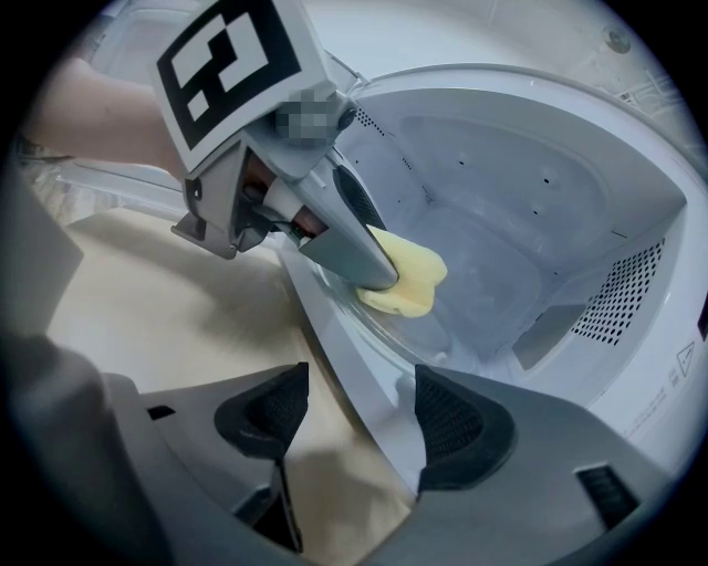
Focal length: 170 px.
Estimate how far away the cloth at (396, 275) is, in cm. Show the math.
Real size ≈ 6.6 cm
Edge pixels: (381, 312), (411, 242)
Size in pixels = sqrt((411 - 381)^2 + (312 - 242)^2) = 76 px
Distance from the camera = focal length * real size / size in pixels = 170 * 6.6 / 76 = 14.8 cm
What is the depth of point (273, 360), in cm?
11.0
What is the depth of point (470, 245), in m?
0.276
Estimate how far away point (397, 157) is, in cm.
22.0
